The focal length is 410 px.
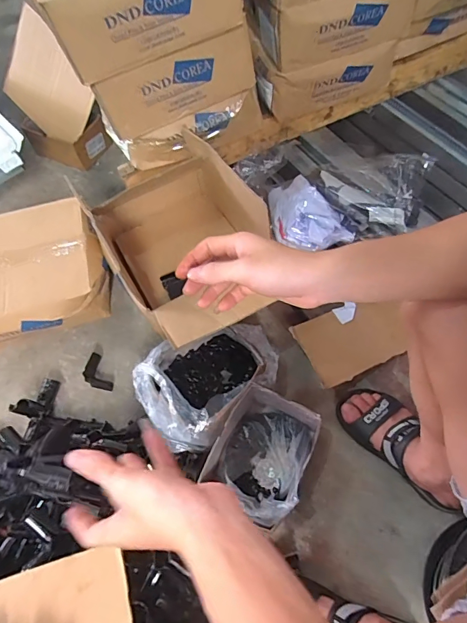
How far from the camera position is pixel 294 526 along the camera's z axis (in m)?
0.723

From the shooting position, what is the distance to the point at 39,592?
22.92 inches

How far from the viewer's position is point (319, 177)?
0.917m

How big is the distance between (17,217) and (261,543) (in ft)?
2.847

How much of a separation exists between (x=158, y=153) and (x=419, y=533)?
885 mm

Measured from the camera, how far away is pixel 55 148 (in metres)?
1.145

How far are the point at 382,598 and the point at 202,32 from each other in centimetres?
97.5

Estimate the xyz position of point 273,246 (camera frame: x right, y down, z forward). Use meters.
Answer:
(0.039, -0.062, 0.389)

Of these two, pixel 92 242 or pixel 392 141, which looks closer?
pixel 92 242

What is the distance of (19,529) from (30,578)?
0.099m

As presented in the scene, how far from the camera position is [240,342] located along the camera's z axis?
832 mm

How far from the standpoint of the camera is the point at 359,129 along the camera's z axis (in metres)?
1.083

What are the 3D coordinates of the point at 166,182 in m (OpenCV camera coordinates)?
(-0.158, -0.305, 0.962)

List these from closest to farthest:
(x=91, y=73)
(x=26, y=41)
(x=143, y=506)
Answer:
(x=143, y=506)
(x=91, y=73)
(x=26, y=41)

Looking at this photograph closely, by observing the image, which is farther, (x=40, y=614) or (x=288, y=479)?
(x=288, y=479)

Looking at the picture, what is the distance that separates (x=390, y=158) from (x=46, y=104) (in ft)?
2.973

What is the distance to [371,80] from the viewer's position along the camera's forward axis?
99.1 cm

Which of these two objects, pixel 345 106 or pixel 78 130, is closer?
pixel 345 106

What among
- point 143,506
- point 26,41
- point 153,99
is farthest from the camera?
point 26,41

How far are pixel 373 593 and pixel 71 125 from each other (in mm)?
1263

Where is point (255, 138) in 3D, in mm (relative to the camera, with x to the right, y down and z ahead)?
(56, -436, 1015)

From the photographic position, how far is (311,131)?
3.531 ft

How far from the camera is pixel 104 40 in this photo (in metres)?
0.646
